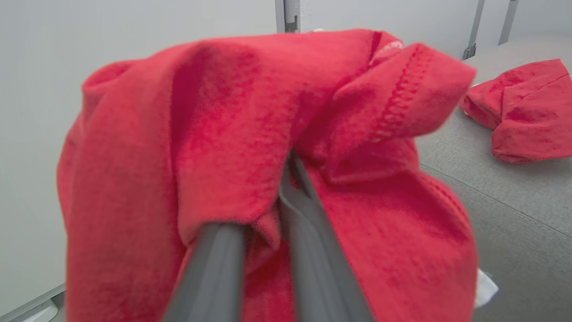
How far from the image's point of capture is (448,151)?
0.478 meters

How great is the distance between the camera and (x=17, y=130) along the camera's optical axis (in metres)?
0.473

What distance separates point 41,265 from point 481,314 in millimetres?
804

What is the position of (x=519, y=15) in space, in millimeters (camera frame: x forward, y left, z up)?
(1245, -1020, 631)

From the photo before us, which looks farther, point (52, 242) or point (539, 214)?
point (52, 242)

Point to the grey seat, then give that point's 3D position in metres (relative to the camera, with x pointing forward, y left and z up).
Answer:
(555, 215), at (0.372, -0.329, -0.066)

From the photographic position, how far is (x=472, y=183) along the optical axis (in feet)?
1.420

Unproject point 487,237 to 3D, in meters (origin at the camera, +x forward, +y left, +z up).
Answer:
(0.414, -0.270, -0.102)

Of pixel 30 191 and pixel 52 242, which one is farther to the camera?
pixel 52 242

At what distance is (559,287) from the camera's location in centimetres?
36.1

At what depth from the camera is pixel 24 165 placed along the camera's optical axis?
0.502m

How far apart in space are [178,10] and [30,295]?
2.205ft

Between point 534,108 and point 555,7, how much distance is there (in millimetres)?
1172

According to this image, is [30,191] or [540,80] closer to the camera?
[540,80]

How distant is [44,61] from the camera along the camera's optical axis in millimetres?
454

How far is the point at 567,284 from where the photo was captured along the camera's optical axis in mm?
354

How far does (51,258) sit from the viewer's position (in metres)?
0.608

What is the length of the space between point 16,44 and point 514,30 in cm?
173.3
